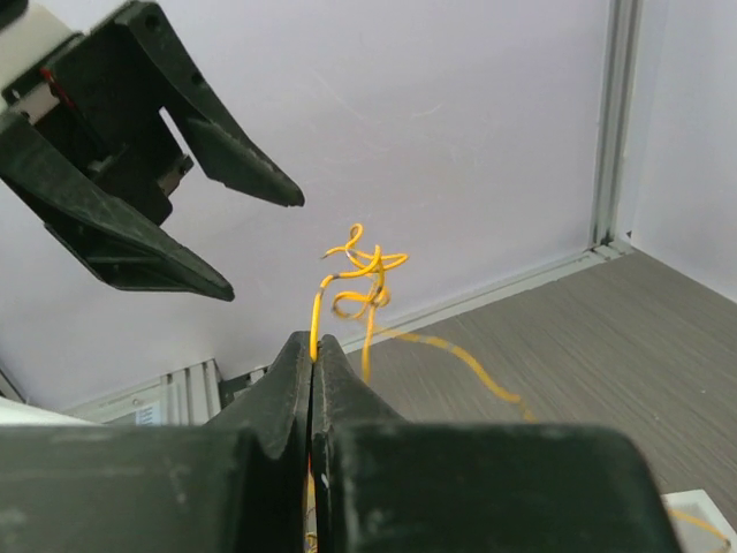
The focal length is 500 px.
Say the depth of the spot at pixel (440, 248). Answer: About 85.2 cm from the camera.
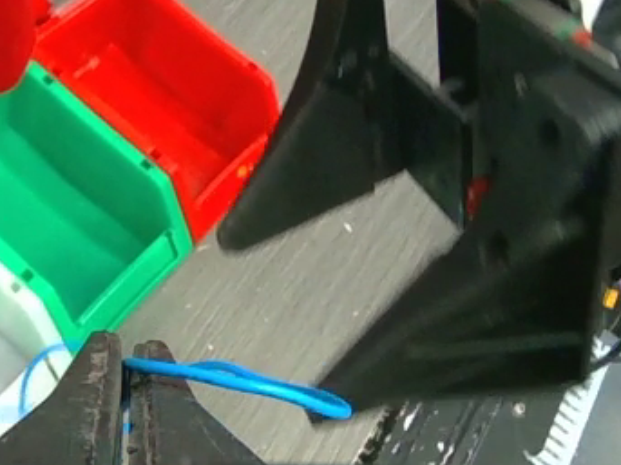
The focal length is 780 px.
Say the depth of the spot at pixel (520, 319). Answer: About 23.2 cm from the camera.
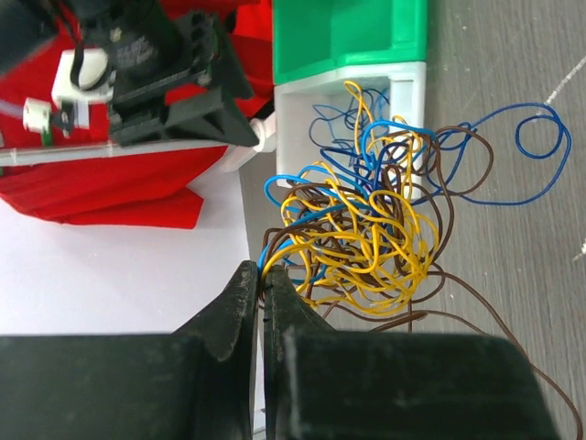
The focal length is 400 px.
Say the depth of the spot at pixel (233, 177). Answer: About 81.3 cm from the camera.
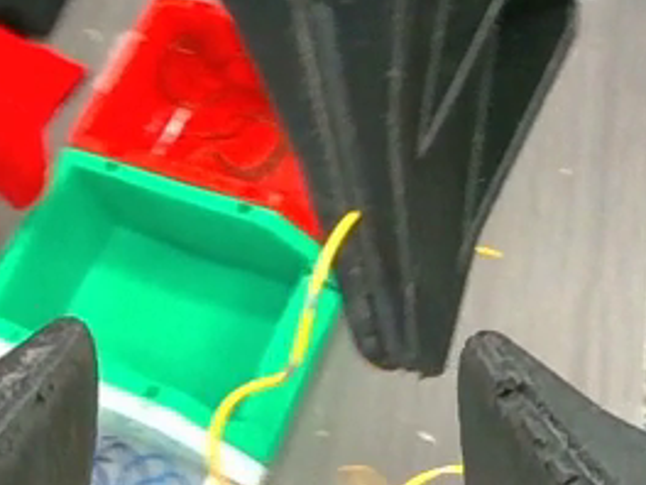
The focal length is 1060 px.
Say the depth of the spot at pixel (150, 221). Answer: About 64.4 cm from the camera.
